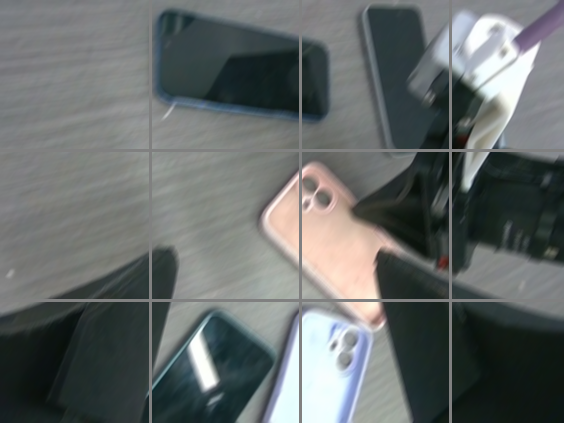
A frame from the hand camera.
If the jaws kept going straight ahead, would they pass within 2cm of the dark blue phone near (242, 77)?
No.

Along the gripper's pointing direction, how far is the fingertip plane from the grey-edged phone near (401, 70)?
24.3cm.

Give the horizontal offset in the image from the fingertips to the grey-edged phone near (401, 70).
12.2cm right.

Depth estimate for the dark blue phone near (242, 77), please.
28.0cm.

